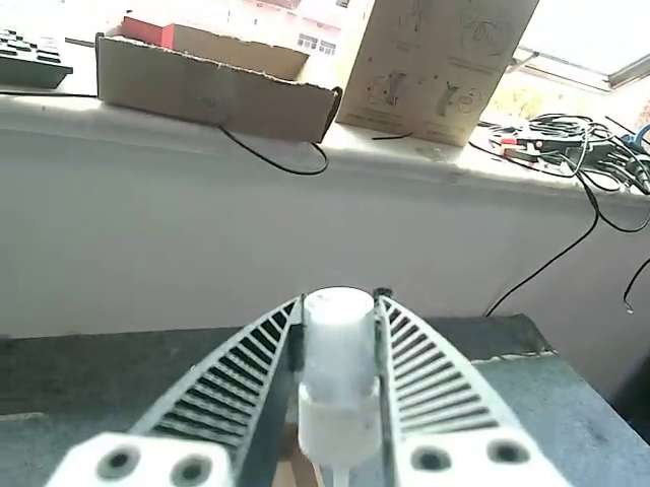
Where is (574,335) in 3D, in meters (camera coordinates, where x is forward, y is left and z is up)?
(0.898, -0.487, -0.178)

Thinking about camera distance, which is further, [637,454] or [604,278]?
[604,278]

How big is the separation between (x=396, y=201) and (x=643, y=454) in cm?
45.8

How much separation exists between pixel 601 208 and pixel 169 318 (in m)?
0.618

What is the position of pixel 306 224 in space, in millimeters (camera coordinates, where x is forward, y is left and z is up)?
(525, 21, 22)

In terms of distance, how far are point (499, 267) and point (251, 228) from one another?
404 millimetres

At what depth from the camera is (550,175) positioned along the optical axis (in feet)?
1.879

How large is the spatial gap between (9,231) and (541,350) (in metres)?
0.716

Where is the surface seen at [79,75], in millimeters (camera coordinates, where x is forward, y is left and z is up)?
(384, 205, 141)

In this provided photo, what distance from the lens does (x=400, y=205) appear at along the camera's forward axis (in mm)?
559

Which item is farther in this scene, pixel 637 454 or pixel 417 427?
pixel 637 454

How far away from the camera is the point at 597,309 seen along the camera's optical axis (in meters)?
0.871

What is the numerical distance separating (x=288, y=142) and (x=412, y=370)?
0.322 meters

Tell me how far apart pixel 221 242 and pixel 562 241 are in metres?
0.534

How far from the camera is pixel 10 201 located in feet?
1.306

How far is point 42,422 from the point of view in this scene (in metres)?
0.411

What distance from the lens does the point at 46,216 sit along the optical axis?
41.6 cm

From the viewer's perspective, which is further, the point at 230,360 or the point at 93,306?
the point at 93,306

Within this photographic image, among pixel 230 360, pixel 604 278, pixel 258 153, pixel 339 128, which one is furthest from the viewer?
pixel 604 278

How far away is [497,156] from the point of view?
0.561m

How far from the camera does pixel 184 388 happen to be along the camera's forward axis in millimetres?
96

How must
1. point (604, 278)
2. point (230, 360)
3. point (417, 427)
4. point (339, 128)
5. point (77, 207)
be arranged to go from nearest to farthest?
point (417, 427), point (230, 360), point (77, 207), point (339, 128), point (604, 278)

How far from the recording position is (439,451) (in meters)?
0.076
